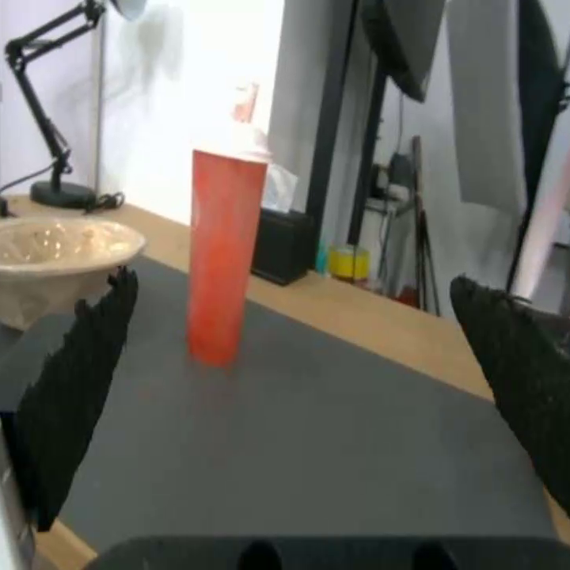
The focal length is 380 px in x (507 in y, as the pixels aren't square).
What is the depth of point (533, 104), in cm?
147.4
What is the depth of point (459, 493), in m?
0.337
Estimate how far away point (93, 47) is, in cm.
103.0
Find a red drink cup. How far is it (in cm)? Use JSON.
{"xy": [229, 180], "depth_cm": 36.5}
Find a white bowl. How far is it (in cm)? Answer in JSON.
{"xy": [81, 248], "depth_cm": 51.6}
